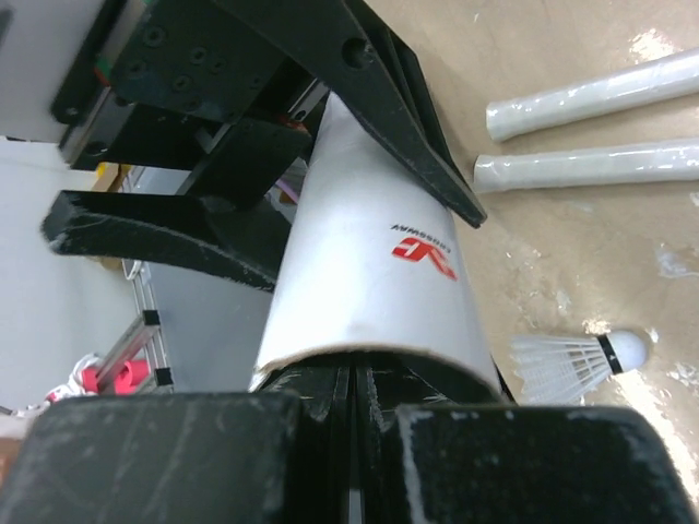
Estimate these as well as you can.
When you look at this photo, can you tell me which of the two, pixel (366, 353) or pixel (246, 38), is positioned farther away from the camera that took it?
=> Pixel (246, 38)
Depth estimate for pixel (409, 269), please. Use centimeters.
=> 10.9 cm
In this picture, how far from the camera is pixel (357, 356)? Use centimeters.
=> 9.8 cm
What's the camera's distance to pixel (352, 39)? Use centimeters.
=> 12.0 cm
